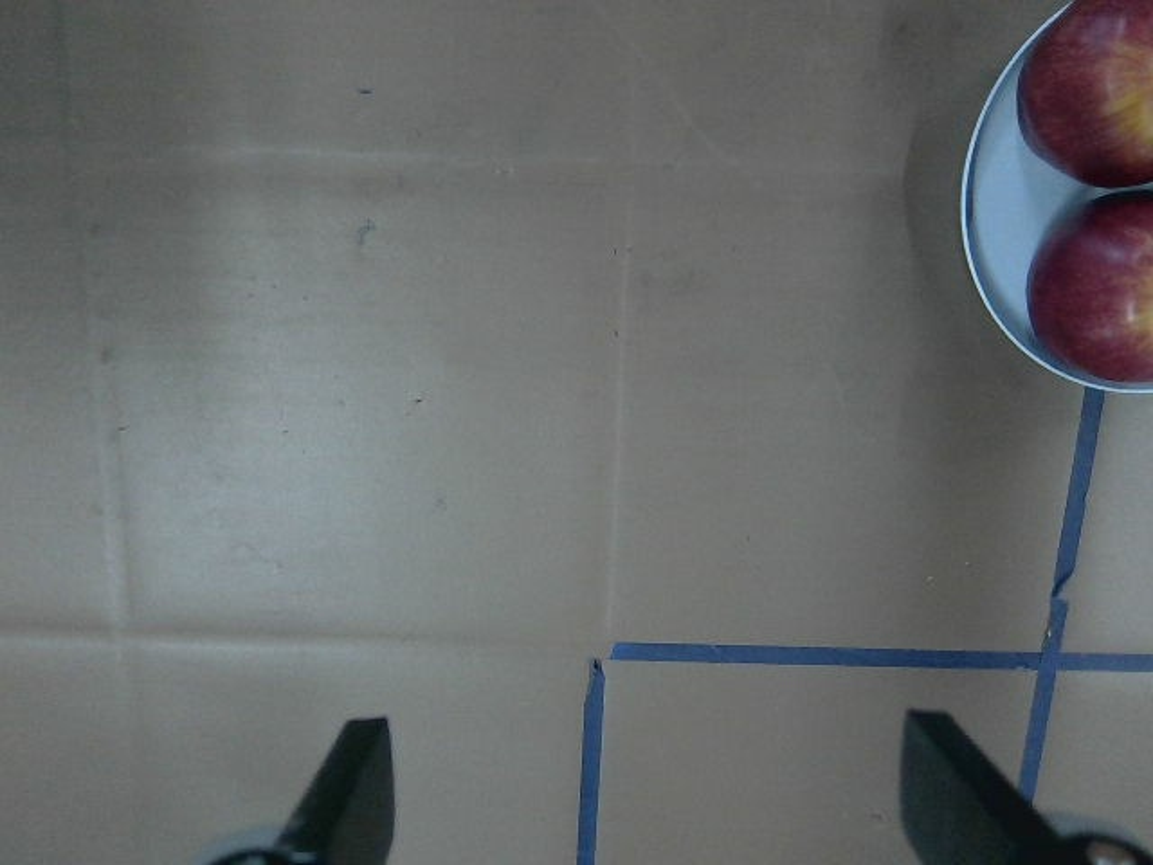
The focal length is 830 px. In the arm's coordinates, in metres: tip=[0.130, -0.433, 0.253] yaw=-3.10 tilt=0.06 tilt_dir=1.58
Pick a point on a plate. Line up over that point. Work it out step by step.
Plate: at (998, 199)
Spot straight below the gripper: (607, 471)
Offset right in the picture ≈ 0.178 m
Offset up in the picture ≈ 0.127 m
Picture right, in the arm's axes = (cos(yaw), sin(yaw)) = (cos(-3.10), sin(-3.10)) = (-0.999, -0.042)
Picture up, in the arm's axes = (-sin(yaw), cos(yaw)) = (0.042, -0.999)
Move = offset right × picture right + offset up × picture up = 0.178 × (-0.999, -0.042) + 0.127 × (0.042, -0.999) = (-0.172, -0.134) m
Goal = tip + move = (0.130, -0.433) + (-0.172, -0.134) = (-0.042, -0.567) m
Distance to move = √((-0.172)² + (-0.134)²) = 0.218 m
Already lined up (within 0.02 m)? 0.218 ≥ 0.02, so no
